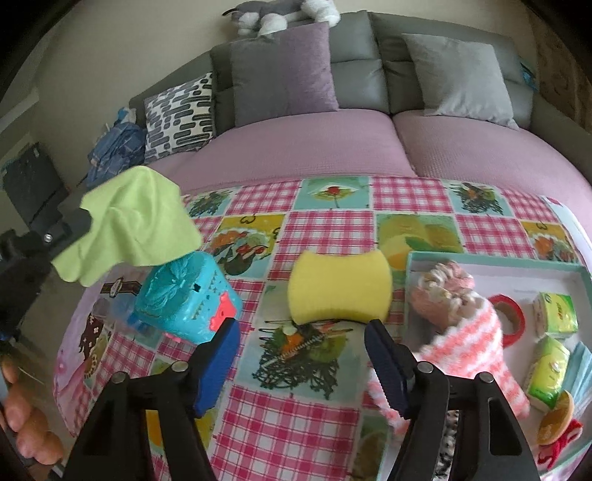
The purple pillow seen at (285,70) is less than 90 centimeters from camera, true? Yes
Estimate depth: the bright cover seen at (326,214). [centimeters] 31.8
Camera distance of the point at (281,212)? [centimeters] 34.3
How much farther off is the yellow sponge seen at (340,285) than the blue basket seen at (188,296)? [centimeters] 4.0
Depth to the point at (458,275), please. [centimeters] 17.5
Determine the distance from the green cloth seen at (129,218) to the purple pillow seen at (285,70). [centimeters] 77.7
